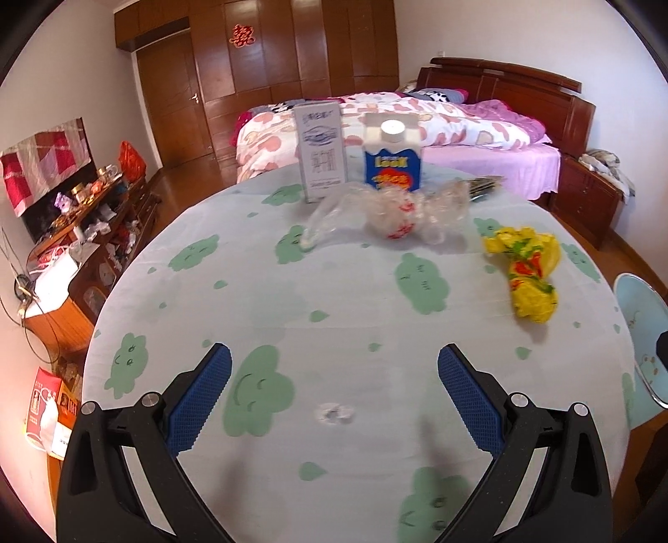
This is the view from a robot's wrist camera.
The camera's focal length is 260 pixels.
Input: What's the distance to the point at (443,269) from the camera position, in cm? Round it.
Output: 22 cm
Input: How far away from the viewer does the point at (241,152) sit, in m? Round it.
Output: 1.00 m
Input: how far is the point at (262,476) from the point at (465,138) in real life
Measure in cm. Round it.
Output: 132 cm
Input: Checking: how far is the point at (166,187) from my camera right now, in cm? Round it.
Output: 242 cm
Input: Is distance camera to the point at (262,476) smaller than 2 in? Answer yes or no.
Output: No
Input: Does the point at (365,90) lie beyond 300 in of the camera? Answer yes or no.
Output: No
